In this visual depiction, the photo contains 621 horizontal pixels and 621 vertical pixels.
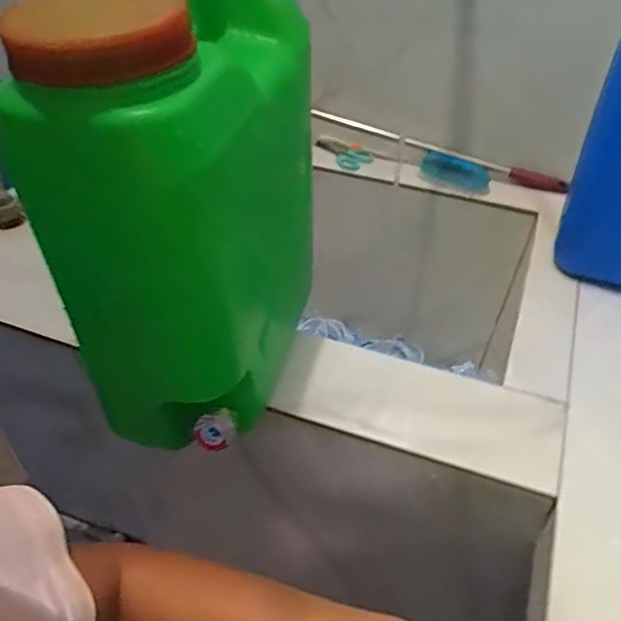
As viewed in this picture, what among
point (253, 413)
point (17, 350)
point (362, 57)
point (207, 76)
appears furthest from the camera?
point (362, 57)

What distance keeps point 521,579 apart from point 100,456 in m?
0.59

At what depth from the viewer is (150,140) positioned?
1.271 feet

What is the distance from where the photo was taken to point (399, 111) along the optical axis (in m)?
1.15

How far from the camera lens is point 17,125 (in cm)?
38.7

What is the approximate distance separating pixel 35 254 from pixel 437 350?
778 mm

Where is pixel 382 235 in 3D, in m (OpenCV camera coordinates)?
(0.136, -0.141, 1.126)

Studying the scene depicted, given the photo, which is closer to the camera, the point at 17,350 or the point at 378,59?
the point at 17,350

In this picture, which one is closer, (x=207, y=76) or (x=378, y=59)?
(x=207, y=76)

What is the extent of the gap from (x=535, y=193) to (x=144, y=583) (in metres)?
0.88

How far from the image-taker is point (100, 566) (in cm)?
37.7

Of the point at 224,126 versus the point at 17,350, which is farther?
the point at 17,350

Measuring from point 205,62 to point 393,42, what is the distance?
2.432ft

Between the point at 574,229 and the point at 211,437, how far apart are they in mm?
553

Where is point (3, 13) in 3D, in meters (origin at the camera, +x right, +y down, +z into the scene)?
(-0.218, -0.211, 0.433)

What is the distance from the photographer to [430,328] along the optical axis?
1.22 m

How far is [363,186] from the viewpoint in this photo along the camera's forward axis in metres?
1.05

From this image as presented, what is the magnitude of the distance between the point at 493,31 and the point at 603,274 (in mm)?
510

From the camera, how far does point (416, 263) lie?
1.16m

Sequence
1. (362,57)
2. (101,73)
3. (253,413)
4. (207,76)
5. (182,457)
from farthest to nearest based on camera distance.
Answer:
1. (362,57)
2. (182,457)
3. (253,413)
4. (207,76)
5. (101,73)

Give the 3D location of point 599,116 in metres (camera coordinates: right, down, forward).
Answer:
(0.353, -0.236, 0.727)

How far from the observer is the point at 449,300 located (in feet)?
3.86

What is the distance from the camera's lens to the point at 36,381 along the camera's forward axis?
2.691ft
